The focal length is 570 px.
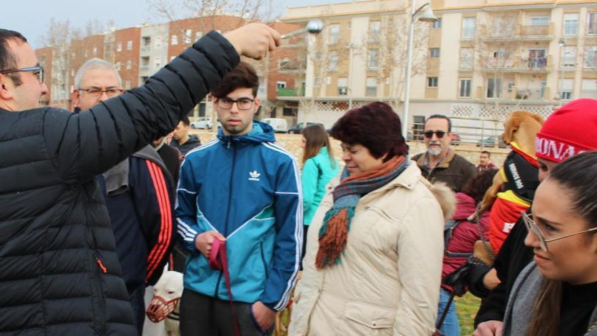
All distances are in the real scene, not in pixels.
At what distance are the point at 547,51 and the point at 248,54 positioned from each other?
172 feet

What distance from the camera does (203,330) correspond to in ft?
10.9

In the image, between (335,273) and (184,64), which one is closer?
(184,64)

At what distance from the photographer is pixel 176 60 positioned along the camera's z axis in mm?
1808

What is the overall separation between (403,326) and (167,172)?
57.1 inches

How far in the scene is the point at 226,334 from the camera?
3.28 m

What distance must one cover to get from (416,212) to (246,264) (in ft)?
3.36

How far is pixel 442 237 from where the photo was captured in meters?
2.97

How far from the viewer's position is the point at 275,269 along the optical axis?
3.29 meters

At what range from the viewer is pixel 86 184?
184 cm

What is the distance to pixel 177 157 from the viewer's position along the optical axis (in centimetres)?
511

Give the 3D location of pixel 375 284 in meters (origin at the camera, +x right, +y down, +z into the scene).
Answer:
(0.40, 0.60, 2.90)

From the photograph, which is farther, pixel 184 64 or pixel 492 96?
pixel 492 96

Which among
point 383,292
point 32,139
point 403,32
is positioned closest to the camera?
point 32,139

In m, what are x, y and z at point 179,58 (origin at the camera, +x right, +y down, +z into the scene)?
(-0.38, -0.35, 1.80)

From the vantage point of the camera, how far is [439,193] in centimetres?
331

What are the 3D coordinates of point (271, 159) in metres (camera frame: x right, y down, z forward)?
(-0.16, -0.05, 3.36)

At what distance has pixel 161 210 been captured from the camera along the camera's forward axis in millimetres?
2883

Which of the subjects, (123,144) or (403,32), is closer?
(123,144)

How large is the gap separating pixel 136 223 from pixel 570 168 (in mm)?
1971

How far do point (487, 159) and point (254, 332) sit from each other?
10724 millimetres

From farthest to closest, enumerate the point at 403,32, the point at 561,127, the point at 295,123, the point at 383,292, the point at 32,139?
the point at 295,123 > the point at 403,32 > the point at 383,292 > the point at 561,127 > the point at 32,139

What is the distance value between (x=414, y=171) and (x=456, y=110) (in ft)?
164
